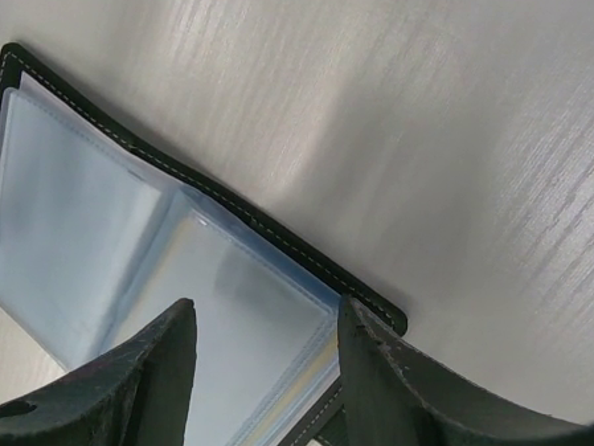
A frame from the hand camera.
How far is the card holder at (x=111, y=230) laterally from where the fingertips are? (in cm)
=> Maybe 5.3 cm left.
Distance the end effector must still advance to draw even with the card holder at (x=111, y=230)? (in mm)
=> Around 34 mm to go.
